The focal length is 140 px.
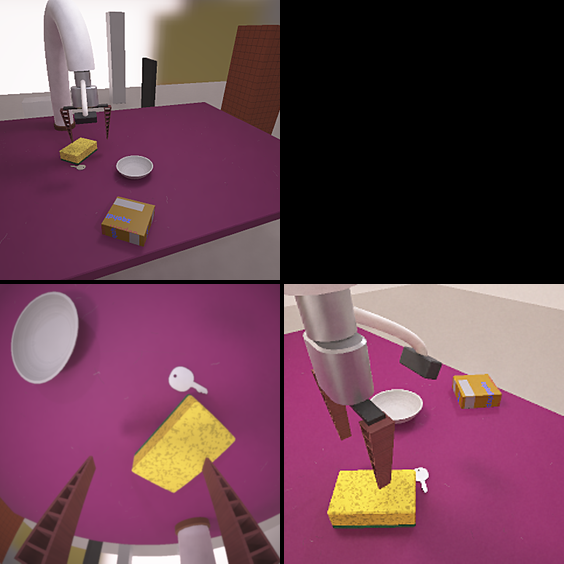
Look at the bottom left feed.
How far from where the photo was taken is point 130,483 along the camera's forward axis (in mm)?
227

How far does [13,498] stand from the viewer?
0.358 meters

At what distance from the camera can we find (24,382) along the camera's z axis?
16.7 centimetres

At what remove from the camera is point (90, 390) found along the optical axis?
0.166 meters

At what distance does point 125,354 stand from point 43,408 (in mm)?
143

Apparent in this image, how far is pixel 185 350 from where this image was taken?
0.452 feet

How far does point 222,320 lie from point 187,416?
122 millimetres

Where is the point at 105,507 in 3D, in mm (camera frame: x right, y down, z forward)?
(-77, 176, 269)

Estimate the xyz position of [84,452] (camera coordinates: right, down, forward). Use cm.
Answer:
(-8.5, 4.3, 20.7)

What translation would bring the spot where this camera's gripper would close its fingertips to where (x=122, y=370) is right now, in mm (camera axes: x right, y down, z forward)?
(-29, -99, 19)

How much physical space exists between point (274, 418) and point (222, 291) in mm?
198

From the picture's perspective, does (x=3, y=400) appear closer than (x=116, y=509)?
Yes

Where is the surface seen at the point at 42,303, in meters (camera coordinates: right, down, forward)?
(-0.121, -0.142, 0.103)

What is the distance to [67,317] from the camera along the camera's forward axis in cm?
12.3

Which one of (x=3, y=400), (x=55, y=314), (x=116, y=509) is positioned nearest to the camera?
(x=55, y=314)

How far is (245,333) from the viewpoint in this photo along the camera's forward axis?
4.60 inches

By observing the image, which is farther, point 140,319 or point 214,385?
point 214,385

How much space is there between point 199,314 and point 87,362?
0.139 m

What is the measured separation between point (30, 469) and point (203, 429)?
34.0cm

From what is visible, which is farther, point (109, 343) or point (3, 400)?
point (3, 400)

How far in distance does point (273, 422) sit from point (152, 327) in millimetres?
224

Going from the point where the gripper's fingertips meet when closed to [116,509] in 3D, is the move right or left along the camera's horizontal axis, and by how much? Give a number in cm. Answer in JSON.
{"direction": "left", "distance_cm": 6.2}

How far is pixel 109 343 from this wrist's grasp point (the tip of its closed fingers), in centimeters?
13.5

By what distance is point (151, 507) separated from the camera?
0.838ft

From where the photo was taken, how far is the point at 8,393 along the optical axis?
177 mm

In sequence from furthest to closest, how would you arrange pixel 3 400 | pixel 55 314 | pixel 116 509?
pixel 116 509 → pixel 3 400 → pixel 55 314
